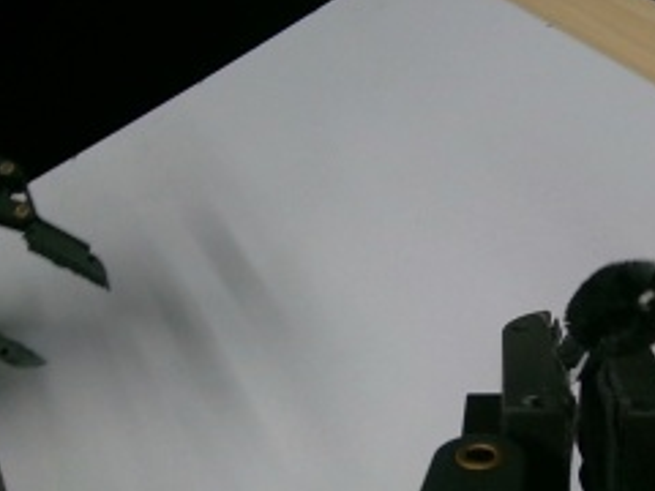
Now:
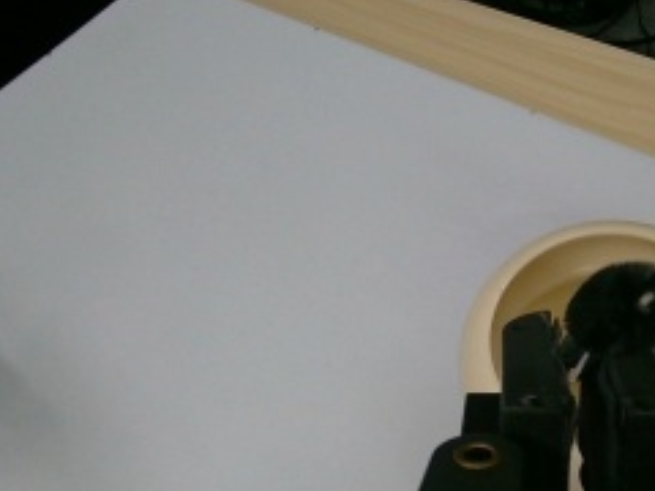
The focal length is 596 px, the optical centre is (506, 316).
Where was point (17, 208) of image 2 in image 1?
[272, 141]
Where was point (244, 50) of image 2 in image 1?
[479, 34]
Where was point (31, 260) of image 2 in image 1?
[279, 187]
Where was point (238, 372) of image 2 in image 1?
[442, 318]
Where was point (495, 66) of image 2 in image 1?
out of view
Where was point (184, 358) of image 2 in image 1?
[397, 296]
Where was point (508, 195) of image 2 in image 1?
out of view
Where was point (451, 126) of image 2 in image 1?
out of view
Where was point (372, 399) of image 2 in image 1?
hidden
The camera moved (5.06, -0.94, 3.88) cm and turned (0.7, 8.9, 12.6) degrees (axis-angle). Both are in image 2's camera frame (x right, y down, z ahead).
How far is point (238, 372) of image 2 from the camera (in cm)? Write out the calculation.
Same point in image 1: (442, 318)
Lens distortion: small
Without the rotation = (442, 318) rotated by (-0.7, -8.9, -12.6) degrees = (350, 350)
Disparity in x = 350 - 238 = 112 px
Pixels from centre = 350 - 506 = -156 px
Depth = (focal length × move right - pixels from centre × move ahead) / disparity = (596 × 5.06 - (-156) × 3.88) / 112 = (3015.76 - (-605.28)) / 112 = 3621.04 / 112 = 32.3 cm
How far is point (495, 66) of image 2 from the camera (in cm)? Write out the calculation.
Same point in image 1: out of view, so can't triangulate
Estimated depth ≈ 43.7 cm
